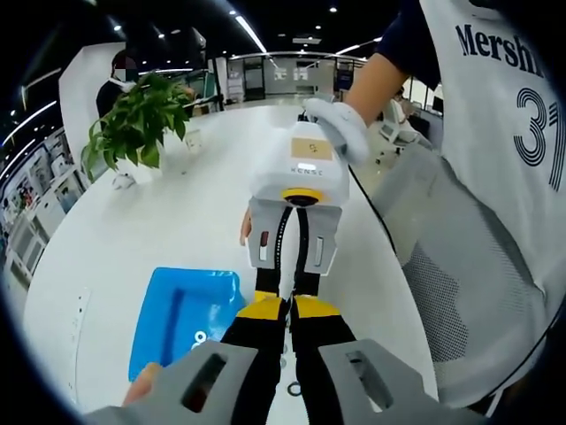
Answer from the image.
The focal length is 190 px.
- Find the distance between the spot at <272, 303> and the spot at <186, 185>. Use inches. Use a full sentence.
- distance from the spot at <272, 303> to the spot at <186, 185> is roughly 18.0 in
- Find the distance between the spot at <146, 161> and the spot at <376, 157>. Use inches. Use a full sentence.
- distance from the spot at <146, 161> to the spot at <376, 157> is roughly 102.4 in
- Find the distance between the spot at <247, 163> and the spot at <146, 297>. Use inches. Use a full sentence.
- distance from the spot at <247, 163> to the spot at <146, 297> is roughly 17.5 in
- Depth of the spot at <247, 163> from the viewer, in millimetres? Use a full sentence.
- The spot at <247, 163> has a depth from the camera of 527 mm.
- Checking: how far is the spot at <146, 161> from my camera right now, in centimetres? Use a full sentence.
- The spot at <146, 161> is at a depth of 38.6 cm.
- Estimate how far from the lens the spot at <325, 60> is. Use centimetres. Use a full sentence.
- In this image, the depth of the spot at <325, 60> is roughly 444.8 cm.
